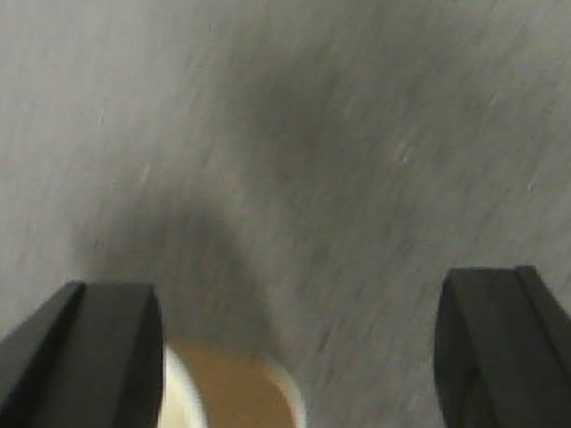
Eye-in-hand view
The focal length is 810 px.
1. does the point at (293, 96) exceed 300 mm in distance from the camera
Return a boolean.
True
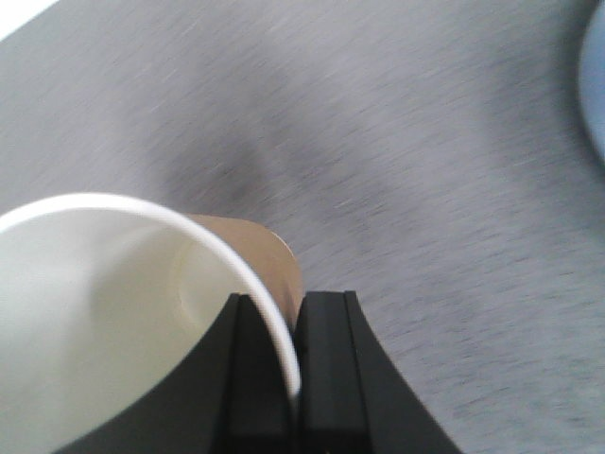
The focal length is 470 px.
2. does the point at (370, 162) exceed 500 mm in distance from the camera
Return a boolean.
False
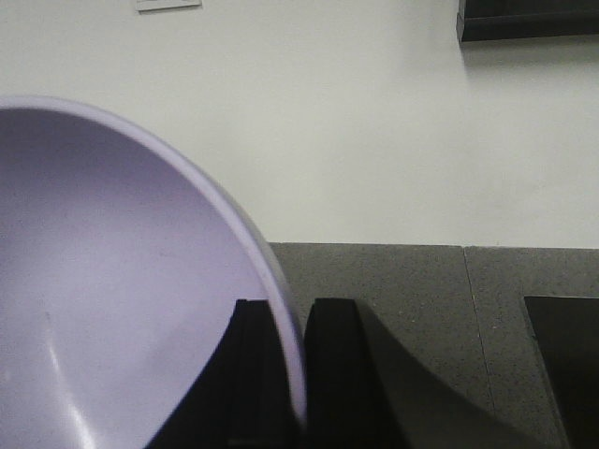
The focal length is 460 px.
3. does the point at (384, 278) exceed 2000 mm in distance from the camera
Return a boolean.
False
